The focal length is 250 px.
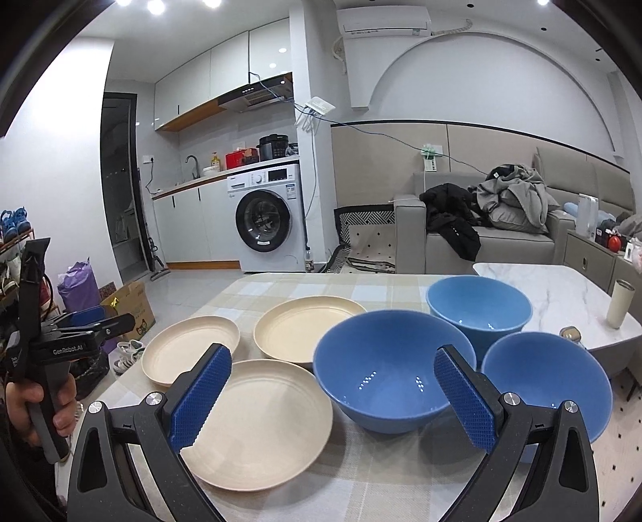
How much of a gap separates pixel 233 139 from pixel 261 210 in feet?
3.940

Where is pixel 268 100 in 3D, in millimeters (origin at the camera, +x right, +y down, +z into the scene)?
(-673, -1846, 2049)

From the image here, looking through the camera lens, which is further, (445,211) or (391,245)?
(391,245)

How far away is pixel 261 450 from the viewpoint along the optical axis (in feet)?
0.767

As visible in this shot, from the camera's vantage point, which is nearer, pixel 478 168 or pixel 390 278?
pixel 390 278

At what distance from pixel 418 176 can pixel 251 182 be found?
1.468m

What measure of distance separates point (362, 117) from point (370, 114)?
87mm

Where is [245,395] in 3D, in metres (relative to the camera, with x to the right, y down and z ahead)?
(-0.128, 0.177, 0.318)

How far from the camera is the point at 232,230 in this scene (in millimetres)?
2170

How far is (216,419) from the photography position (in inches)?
10.76

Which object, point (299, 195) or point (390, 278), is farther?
point (299, 195)

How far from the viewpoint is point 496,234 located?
143.0cm

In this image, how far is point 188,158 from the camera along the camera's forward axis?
258.0cm

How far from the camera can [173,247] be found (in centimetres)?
245.5

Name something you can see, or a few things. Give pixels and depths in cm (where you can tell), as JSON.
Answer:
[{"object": "white marble table", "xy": [562, 289]}, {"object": "biggest bowl", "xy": [389, 378], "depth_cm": 30.8}, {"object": "cup", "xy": [620, 303]}]

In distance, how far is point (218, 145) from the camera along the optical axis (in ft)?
7.993

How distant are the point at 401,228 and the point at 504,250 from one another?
0.768m

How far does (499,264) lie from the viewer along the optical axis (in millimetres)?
916
